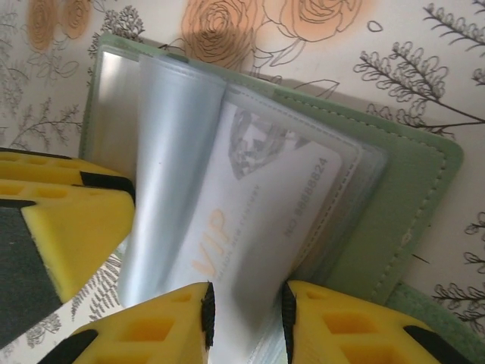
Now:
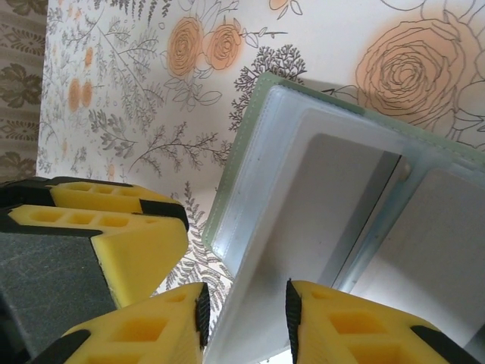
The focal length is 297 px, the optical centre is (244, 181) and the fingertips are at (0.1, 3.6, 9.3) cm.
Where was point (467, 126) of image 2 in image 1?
[263, 63]
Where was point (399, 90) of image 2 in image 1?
[214, 38]
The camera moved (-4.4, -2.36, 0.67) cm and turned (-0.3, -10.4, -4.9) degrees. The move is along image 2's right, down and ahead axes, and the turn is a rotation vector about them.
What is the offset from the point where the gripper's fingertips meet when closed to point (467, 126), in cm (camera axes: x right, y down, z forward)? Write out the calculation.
In image 1: (263, 63)
Lens distortion: small
Without the rotation = (263, 63) rotated by (0.3, 10.4, 4.9) degrees = (329, 62)
Disparity in x = 329 - 467 = -138 px
Pixels from centre = 329 - 244 = 85 px
Depth = (focal length * move right - pixels from centre * move ahead) / disparity = (297 * (-4.4) - 85 * 0.67) / (-138) = (-1306.8 - 56.95) / (-138) = -1363.75 / (-138) = 9.9 cm
Right of the camera ~ 7.6 cm
Down from the camera ~ -1.9 cm
Offset = (right, down, depth) - fingertips = (7.6, -1.9, 9.9) - (0.1, 3.6, 9.3) = (7.5, -5.5, 0.6) cm
Would the fingertips close on that exact spot? no
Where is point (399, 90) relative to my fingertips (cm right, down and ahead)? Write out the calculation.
In image 1: (214, 38)
Lens distortion: small
Without the rotation = (214, 38) rotated by (0.3, 10.4, 4.9) degrees = (280, 36)
Disparity in x = 280 - 399 = -119 px
Pixels from centre = 280 - 244 = 36 px
Depth = (focal length * move right - pixels from centre * move ahead) / disparity = (297 * (-4.4) - 36 * 0.67) / (-119) = (-1306.8 - 24.12) / (-119) = -1330.92 / (-119) = 11.2 cm
Right of the camera = (x - centre x) * depth / focal length = (399 - 244) * 11.2 / 297 = 5.8 cm
Down from the camera = (y - centre y) * depth / focal length = (90 - 181) * 11.2 / 297 = -3.4 cm
Offset = (right, down, depth) - fingertips = (5.8, -3.4, 11.2) - (0.1, 3.6, 9.3) = (5.7, -7.0, 1.9) cm
Would the fingertips close on that exact spot? no
